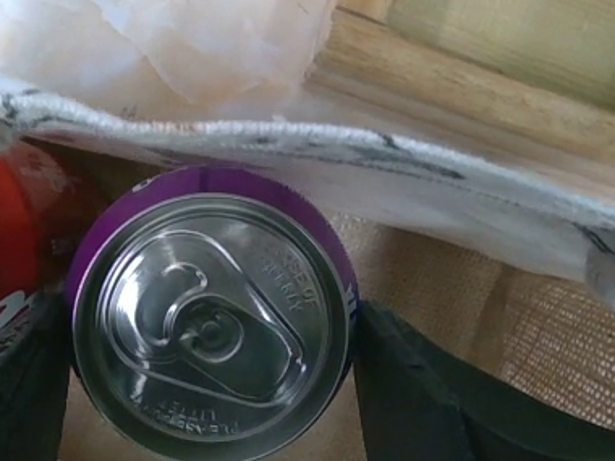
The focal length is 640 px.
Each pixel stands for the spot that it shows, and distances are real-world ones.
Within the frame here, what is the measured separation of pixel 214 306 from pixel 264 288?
0.034 ft

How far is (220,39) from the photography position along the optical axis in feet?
0.761

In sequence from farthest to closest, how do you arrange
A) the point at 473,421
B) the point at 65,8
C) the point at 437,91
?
the point at 65,8, the point at 437,91, the point at 473,421

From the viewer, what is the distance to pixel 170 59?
0.754 feet

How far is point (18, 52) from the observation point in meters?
0.222

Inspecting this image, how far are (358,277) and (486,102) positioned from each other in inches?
3.15

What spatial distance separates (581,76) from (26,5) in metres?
0.207

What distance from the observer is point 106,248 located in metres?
0.120

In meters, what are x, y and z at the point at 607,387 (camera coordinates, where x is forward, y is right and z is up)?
(0.166, 0.074, -0.039)

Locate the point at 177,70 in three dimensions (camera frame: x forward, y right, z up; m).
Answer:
(0.230, -0.048, 0.059)

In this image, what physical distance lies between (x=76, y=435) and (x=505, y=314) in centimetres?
16.3

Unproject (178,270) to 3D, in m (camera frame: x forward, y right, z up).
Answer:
(0.122, -0.025, -0.008)

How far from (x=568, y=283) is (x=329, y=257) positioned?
0.341 feet

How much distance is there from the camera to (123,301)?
121 mm

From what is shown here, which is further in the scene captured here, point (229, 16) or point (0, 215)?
point (229, 16)

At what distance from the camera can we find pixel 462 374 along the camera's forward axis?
0.335ft

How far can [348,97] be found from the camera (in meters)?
0.237

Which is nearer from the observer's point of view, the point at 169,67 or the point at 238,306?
the point at 238,306

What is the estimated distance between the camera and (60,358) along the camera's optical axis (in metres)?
0.119

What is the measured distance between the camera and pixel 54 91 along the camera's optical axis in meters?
0.225

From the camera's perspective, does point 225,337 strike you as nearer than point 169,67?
Yes

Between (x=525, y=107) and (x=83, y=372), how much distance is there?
0.145 metres

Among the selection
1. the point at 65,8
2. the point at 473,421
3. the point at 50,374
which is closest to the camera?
the point at 473,421
